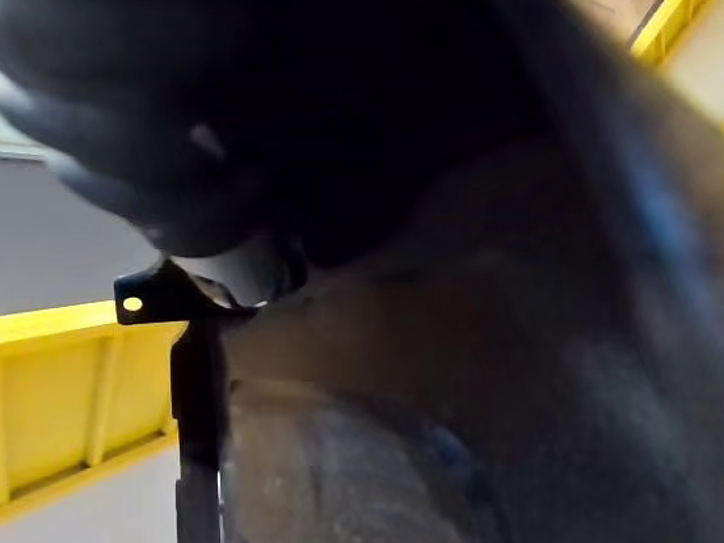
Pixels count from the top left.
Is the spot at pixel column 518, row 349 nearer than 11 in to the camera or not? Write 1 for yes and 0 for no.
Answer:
1
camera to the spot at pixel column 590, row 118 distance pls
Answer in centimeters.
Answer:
It's roughly 10.8 cm from the lens.
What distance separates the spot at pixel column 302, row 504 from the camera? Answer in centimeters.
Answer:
I'd estimate 14.7 cm.
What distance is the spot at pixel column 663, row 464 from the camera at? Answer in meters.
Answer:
The camera is 0.090 m from the spot at pixel column 663, row 464.
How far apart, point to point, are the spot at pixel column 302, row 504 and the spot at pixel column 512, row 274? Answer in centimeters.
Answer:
Best guess: 11.0 cm.
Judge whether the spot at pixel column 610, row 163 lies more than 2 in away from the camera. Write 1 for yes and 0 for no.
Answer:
1
